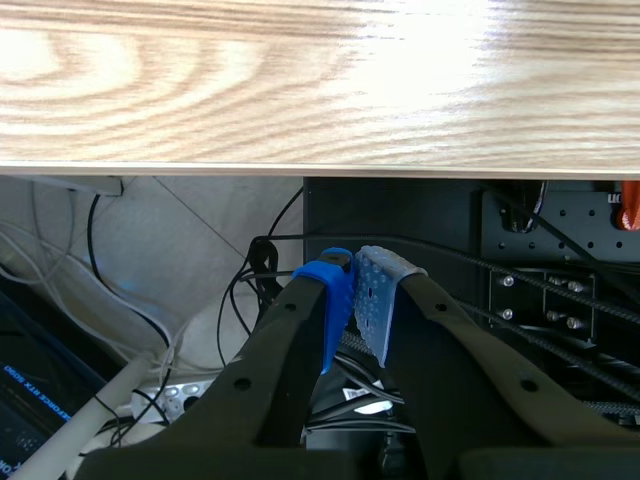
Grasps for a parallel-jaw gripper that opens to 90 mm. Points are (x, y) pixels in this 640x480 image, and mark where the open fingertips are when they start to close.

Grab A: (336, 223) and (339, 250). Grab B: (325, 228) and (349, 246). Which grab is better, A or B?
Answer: A

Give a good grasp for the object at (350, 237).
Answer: [[337, 222], [338, 252]]

